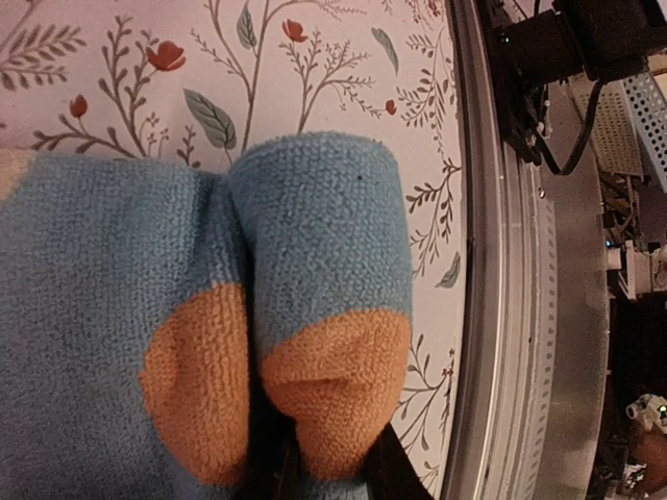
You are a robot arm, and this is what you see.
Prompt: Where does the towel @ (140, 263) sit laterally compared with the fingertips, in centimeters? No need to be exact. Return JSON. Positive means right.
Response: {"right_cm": -4}

